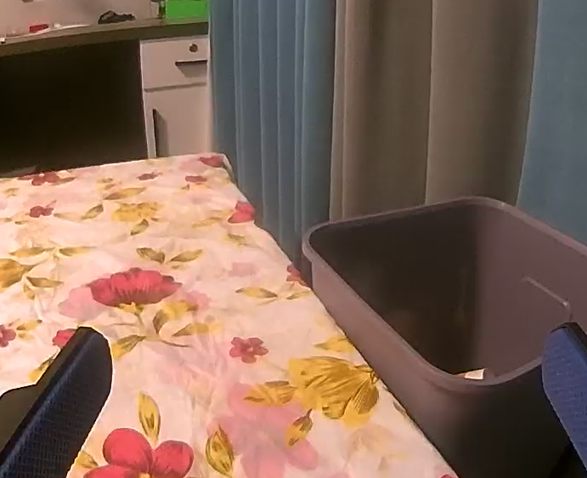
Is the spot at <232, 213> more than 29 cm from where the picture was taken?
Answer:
Yes
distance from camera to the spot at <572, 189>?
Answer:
Roughly 42.7 cm
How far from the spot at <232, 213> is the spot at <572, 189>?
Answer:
Roughly 36.2 cm
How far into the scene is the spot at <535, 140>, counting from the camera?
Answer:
Roughly 45.6 cm
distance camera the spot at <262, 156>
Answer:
Roughly 108.7 cm
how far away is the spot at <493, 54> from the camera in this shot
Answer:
Roughly 46.9 cm
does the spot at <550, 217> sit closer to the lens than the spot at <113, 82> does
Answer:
Yes
